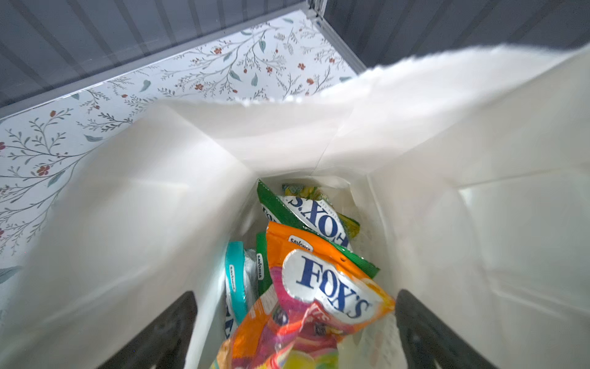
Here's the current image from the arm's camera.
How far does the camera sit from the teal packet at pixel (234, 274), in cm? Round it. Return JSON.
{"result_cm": 20}
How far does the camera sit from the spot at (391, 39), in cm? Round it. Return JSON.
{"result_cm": 45}
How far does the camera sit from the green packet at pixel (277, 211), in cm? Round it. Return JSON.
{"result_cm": 20}
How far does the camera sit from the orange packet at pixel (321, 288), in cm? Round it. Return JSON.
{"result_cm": 15}
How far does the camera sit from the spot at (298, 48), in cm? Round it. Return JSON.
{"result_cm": 46}
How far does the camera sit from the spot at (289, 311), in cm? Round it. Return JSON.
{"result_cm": 14}
